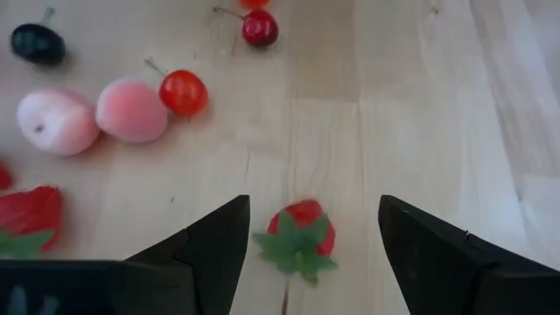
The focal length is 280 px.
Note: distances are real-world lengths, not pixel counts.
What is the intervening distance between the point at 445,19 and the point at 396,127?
107mm

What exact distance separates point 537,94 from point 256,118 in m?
0.196

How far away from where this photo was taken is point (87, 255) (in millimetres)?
139

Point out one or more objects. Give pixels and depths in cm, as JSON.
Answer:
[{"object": "dark berry", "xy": [37, 43], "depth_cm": 15.6}, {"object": "red cherry", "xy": [183, 92], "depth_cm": 15.3}]

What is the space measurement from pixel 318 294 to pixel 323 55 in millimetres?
148

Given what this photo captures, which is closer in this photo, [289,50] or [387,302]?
[387,302]

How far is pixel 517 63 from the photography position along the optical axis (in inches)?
8.05

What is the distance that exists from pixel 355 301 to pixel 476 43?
20.2 centimetres

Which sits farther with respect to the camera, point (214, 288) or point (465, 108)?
point (465, 108)

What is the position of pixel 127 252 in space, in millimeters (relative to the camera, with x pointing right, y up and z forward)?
(-78, -46, 141)

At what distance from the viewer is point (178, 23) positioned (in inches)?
7.56

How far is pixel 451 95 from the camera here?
0.190 meters

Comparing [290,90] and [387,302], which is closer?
[387,302]

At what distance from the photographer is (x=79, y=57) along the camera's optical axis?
0.176 meters

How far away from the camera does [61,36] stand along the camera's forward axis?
0.181m

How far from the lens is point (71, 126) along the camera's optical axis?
136 mm

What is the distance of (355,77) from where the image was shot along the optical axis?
0.618 feet

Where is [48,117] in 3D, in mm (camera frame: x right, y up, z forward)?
(-111, 20, 133)
